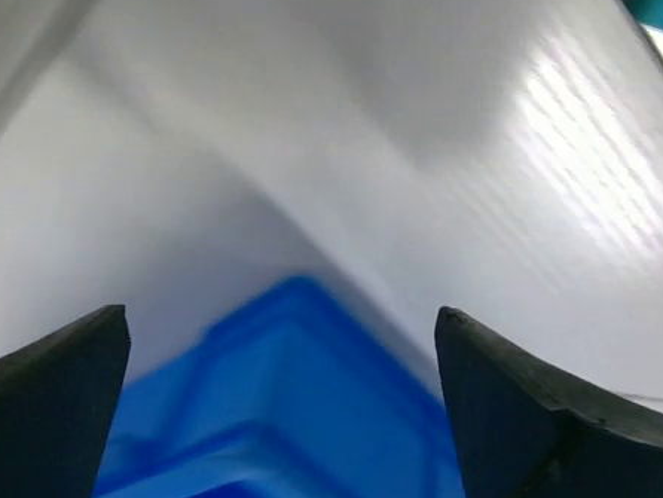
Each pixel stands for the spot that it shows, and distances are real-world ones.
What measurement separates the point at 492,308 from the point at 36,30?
0.179 metres

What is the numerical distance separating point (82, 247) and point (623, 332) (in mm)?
206

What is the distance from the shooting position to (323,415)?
0.181m

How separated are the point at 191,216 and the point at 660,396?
188mm

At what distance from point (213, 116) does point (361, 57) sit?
52 mm

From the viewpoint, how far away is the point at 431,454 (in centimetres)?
21.7

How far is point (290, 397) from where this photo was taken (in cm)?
17.4

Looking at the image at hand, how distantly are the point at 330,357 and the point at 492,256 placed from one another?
65mm

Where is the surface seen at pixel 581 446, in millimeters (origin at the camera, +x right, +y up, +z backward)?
(31, -24, -73)

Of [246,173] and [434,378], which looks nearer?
[246,173]

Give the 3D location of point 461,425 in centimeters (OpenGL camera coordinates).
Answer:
(2.8, -3.8, -12.7)

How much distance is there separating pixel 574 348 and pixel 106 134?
0.184 metres

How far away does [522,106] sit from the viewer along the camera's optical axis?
6.61 inches

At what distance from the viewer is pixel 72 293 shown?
0.246 meters

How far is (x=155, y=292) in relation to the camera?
23.6 centimetres

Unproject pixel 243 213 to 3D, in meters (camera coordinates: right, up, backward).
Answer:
(-0.031, 0.013, -0.205)

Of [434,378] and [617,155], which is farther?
[434,378]

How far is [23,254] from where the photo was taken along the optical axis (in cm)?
23.8

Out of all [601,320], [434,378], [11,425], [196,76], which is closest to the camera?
[11,425]

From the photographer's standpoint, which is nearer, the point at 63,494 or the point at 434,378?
the point at 63,494

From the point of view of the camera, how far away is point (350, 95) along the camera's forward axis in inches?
6.85

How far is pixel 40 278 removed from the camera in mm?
244

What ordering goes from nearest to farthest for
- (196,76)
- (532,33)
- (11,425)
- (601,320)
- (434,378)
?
(11,425), (532,33), (196,76), (601,320), (434,378)
